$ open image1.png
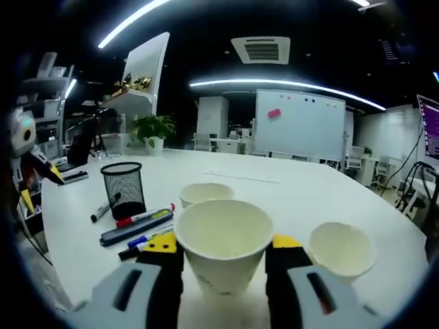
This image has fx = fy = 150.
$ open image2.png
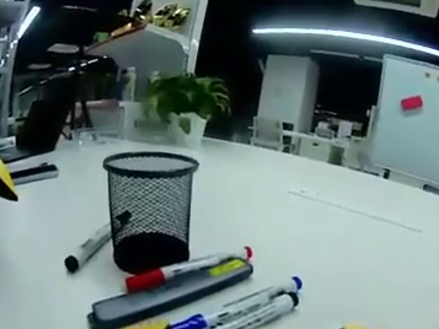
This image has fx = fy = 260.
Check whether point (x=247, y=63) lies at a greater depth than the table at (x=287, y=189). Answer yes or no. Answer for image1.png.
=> yes
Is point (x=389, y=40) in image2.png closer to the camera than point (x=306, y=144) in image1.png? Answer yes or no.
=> no
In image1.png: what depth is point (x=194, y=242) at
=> roughly 0.107m
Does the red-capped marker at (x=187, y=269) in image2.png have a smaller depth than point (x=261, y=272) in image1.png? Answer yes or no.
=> no
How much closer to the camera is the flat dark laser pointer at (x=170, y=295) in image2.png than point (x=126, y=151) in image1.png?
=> 0.783m
